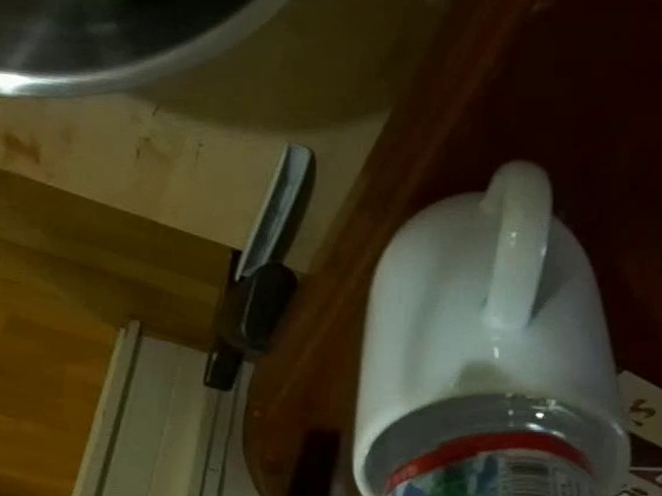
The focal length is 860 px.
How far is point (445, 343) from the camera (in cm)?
24.3
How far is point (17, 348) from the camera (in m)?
1.990
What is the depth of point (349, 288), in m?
0.346
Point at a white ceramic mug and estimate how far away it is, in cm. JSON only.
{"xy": [483, 306], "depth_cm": 24.1}
